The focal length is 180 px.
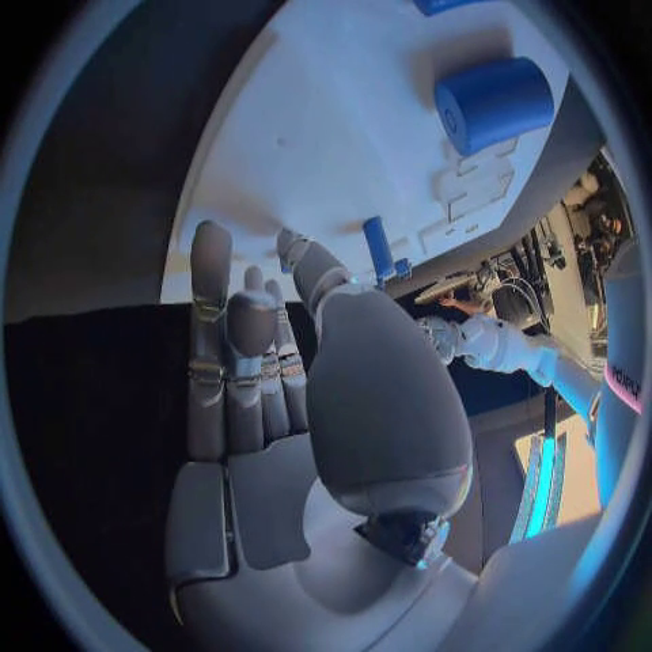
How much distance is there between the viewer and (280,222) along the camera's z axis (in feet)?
0.36

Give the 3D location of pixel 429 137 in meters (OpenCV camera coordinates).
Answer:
(0.065, -0.091, 0.077)

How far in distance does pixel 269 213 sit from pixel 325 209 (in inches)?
1.49

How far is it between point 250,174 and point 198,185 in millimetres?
25

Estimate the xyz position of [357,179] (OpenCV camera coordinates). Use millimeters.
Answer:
(22, -71, 96)

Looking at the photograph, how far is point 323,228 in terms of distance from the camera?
0.441ft

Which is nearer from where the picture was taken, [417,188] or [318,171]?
[318,171]

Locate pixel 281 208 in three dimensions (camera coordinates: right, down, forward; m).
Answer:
(-0.024, -0.057, 0.101)

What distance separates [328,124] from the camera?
6.0 cm

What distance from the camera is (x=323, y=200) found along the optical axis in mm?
106

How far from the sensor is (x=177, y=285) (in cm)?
14.0

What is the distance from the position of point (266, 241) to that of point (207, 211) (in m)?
0.05

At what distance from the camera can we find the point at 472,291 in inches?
54.04

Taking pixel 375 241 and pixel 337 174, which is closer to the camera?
pixel 337 174

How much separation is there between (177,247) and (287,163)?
0.09 meters

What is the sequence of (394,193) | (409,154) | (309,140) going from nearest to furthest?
(309,140)
(409,154)
(394,193)

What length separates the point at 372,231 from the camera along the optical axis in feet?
0.42

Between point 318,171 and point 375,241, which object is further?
point 375,241

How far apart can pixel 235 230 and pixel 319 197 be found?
0.06m

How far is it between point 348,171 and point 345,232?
2.44 inches

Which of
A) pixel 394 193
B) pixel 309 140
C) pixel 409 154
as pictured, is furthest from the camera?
pixel 394 193

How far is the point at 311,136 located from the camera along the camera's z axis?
64 mm

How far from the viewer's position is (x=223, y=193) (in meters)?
0.07
